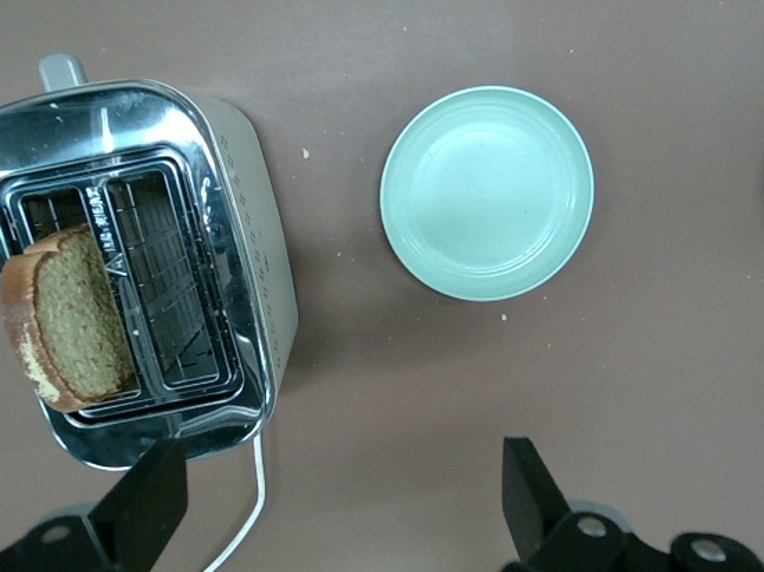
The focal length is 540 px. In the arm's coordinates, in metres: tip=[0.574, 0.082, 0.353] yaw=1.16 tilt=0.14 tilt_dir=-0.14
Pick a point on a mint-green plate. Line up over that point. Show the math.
Mint-green plate: at (488, 180)
Where the gripper would land: (355, 227)
Error right in the picture: about 0.129 m
Error up in the picture: about 0.043 m
Picture right, in the arm's axes = (cos(yaw), sin(yaw)) = (cos(1.16), sin(1.16)) = (0.399, 0.917)
Picture up, in the arm's axes = (-sin(yaw), cos(yaw)) = (-0.917, 0.399)
Move = error right * picture right + error up * picture up = 0.129 * (0.399, 0.917) + 0.043 * (-0.917, 0.399) = (0.012, 0.135) m
Target = tip + move = (0.574, 0.082) + (0.012, 0.135) = (0.586, 0.217) m
Length of the move = sqrt(0.012^2 + 0.135^2) = 0.136 m
Lined up already (within 0.02 m)? 0.136 >= 0.02, so no
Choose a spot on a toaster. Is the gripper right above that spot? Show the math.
Toaster: at (155, 164)
Where the gripper would land: (355, 227)
Error right in the picture: about -0.114 m
Error up in the picture: about 0.077 m
Picture right, in the arm's axes = (cos(yaw), sin(yaw)) = (cos(1.16), sin(1.16)) = (0.399, 0.917)
Picture up, in the arm's axes = (-sin(yaw), cos(yaw)) = (-0.917, 0.399)
Move = error right * picture right + error up * picture up = -0.114 * (0.399, 0.917) + 0.077 * (-0.917, 0.399) = (-0.116, -0.074) m
Target = tip + move = (0.574, 0.082) + (-0.116, -0.074) = (0.458, 0.008) m
Length of the move = sqrt((-0.116)^2 + (-0.074)^2) = 0.138 m
Lined up (within 0.02 m)? 0.138 >= 0.02, so no
